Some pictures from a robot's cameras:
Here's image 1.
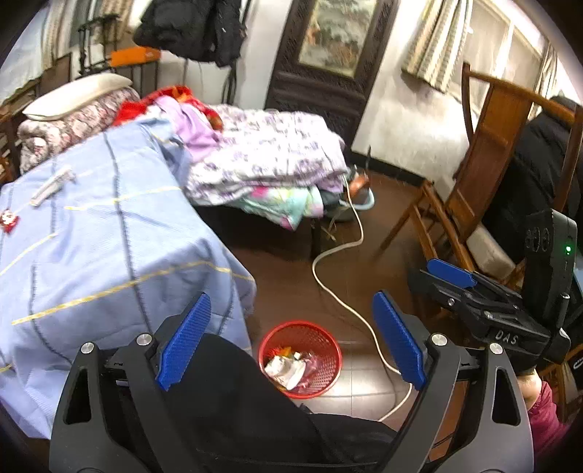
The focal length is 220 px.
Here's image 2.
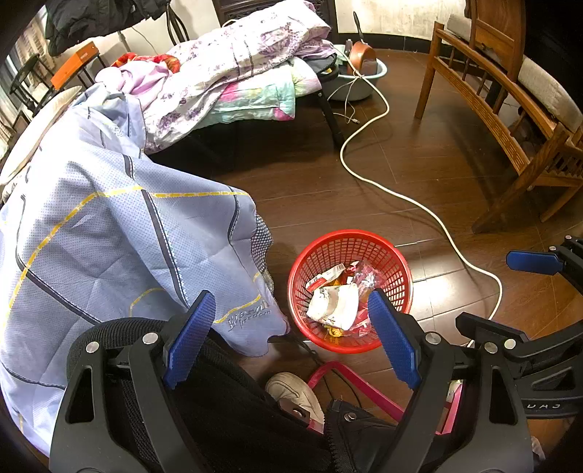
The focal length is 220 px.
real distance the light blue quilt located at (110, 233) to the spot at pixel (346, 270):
0.408m
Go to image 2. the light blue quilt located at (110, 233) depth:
0.152m
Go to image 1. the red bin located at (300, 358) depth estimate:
0.533m
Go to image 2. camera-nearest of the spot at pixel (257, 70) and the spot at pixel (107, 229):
the spot at pixel (107, 229)
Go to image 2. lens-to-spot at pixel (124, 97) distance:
0.356m
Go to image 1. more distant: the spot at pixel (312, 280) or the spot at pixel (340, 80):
the spot at pixel (340, 80)
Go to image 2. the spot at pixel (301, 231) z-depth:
0.592m
